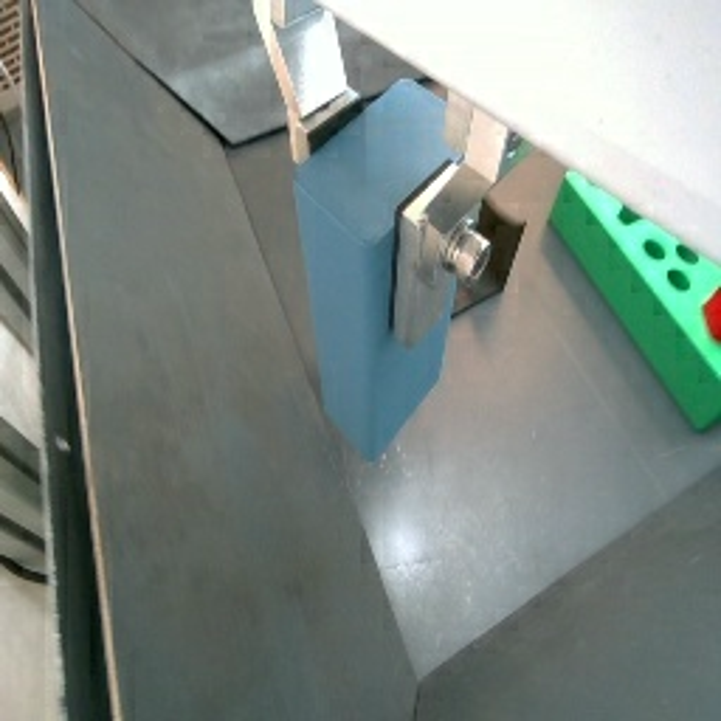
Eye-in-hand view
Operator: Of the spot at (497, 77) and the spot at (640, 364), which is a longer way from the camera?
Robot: the spot at (640, 364)
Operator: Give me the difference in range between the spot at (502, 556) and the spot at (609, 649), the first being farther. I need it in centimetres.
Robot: 7.8 centimetres
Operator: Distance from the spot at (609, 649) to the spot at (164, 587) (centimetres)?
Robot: 27.4 centimetres
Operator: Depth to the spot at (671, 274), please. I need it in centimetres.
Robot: 42.5 centimetres
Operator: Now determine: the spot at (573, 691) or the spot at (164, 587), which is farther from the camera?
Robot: the spot at (573, 691)
